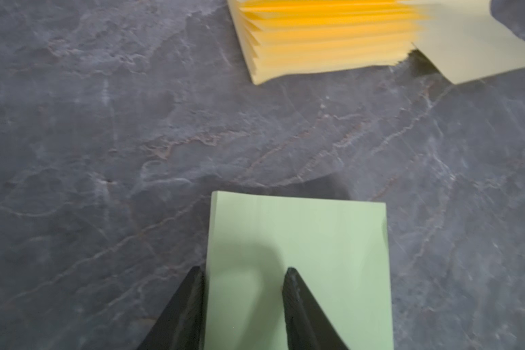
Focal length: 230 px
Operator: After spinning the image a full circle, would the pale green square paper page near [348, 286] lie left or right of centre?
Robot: right
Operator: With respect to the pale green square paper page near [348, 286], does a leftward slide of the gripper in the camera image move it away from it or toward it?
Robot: away from it
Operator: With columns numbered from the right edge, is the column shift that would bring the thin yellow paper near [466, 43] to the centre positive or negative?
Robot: positive
